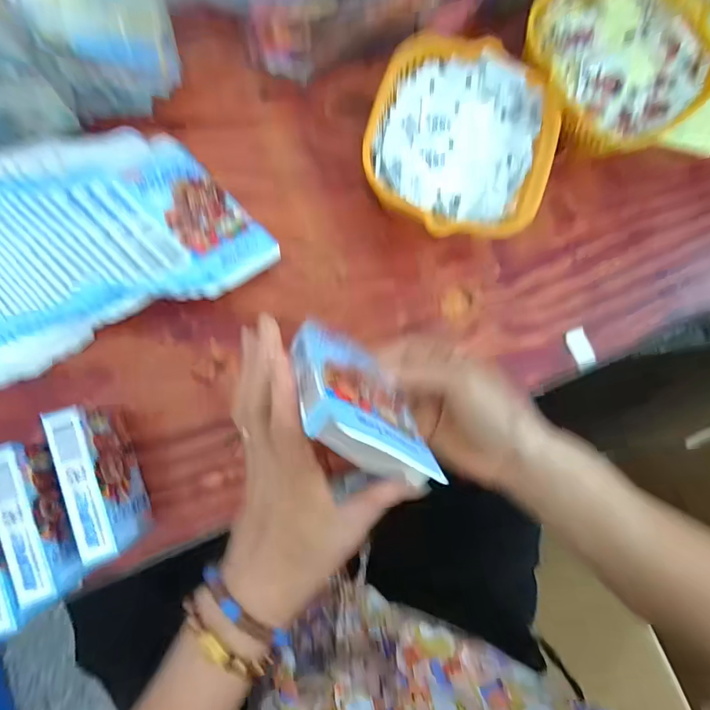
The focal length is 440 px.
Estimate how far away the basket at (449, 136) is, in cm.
35.0
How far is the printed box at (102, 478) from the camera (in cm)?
29.7
